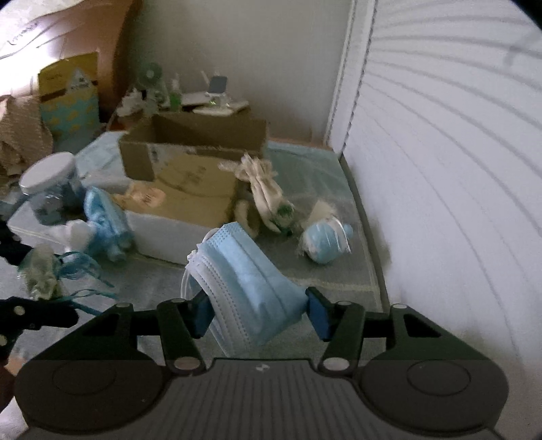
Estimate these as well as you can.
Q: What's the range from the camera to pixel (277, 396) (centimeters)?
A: 4.5 centimeters
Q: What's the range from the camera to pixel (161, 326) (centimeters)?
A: 7.4 centimeters
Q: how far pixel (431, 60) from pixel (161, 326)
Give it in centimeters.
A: 32.0 centimeters
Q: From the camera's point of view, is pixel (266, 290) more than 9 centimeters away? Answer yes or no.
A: yes
